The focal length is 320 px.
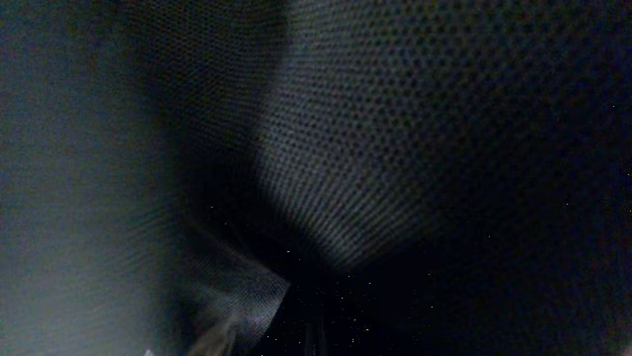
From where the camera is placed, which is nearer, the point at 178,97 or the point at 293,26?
the point at 293,26

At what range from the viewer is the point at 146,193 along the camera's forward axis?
126mm

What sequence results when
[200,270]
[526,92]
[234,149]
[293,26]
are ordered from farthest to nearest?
[200,270]
[234,149]
[293,26]
[526,92]

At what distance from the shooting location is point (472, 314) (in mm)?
76

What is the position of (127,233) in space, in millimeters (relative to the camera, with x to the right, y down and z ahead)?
(-74, 23, 128)

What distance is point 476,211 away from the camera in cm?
6.8

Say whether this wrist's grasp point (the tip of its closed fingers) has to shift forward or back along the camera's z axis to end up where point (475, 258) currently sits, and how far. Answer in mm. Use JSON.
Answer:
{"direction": "back", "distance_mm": 23}

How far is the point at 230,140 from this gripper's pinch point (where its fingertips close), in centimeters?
5.6

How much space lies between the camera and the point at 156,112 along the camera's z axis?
119 millimetres

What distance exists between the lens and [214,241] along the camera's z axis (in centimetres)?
12.7

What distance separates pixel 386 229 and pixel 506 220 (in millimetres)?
27

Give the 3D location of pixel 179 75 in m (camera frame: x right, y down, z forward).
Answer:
(-0.047, -0.035, 0.112)

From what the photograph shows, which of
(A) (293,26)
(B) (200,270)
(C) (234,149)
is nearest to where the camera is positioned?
(A) (293,26)

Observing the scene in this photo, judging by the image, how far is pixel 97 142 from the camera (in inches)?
4.77

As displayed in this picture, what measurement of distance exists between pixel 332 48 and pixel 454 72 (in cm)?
3.0

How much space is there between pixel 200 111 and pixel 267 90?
3.1cm

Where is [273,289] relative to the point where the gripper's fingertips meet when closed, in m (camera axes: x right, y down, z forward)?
(-0.015, 0.007, 0.023)

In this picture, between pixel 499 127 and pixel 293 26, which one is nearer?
pixel 499 127

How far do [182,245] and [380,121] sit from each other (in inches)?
3.89

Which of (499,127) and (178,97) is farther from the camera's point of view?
(178,97)

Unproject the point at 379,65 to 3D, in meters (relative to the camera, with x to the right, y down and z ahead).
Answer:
(0.015, -0.025, 0.072)

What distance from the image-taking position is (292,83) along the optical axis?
0.088m

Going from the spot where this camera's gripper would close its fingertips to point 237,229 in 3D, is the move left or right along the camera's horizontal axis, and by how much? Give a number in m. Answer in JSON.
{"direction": "left", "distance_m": 0.028}

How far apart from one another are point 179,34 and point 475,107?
9.6 cm

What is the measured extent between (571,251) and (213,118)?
10.2 cm

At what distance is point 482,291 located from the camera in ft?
0.240

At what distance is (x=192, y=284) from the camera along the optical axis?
0.137m
